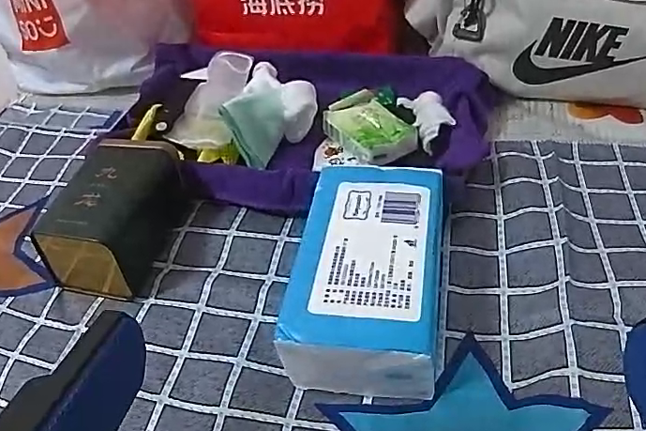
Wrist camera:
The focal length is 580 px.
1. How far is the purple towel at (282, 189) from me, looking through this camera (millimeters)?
446 mm
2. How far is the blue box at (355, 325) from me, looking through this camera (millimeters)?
309 mm
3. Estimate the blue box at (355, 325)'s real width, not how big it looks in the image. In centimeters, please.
8.9 cm
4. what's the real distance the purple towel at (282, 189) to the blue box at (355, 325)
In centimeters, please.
16.6 cm
